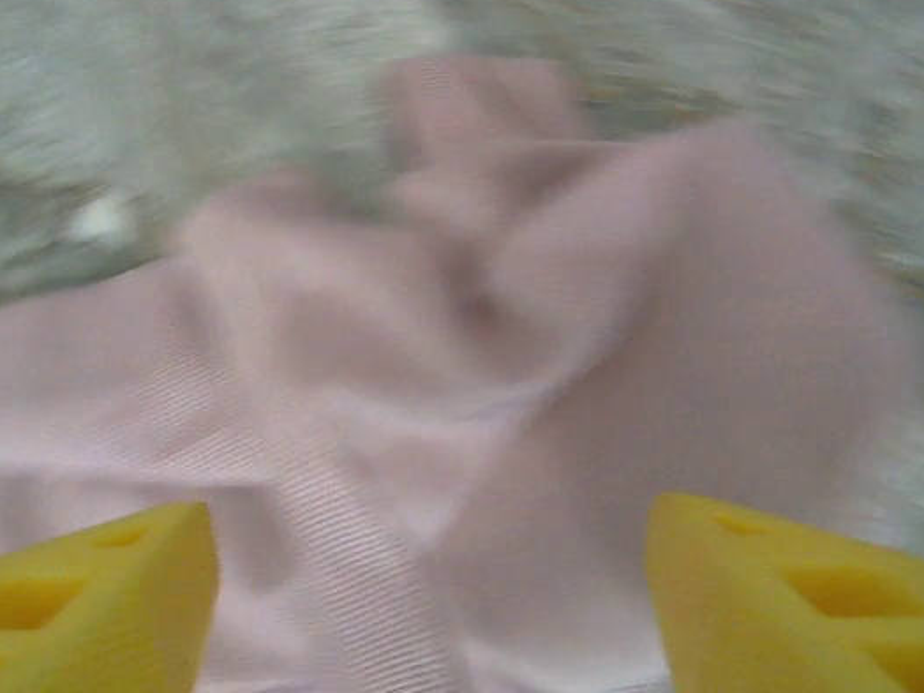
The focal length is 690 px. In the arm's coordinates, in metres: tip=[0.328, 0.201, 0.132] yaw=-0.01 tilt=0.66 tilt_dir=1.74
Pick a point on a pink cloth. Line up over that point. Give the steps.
Pink cloth: at (431, 411)
Spot straight below the gripper: (475, 479)
Offset right in the picture ≈ -0.010 m
Offset up in the picture ≈ 0.017 m
Picture right, in the arm's axes = (cos(yaw), sin(yaw)) = (cos(-0.01), sin(-0.01)) = (1.000, -0.010)
Picture up, in the arm's axes = (-sin(yaw), cos(yaw)) = (0.010, 1.000)
Move = offset right × picture right + offset up × picture up = -0.010 × (1.000, -0.010) + 0.017 × (0.010, 1.000) = (-0.010, 0.017) m
Goal = tip + move = (0.328, 0.201) + (-0.010, 0.017) = (0.318, 0.218) m
Length of the move = √((-0.010)² + 0.017²) = 0.01972 m
Lined up already (within 0.02 m)? 0.01972 < 0.02, so yes
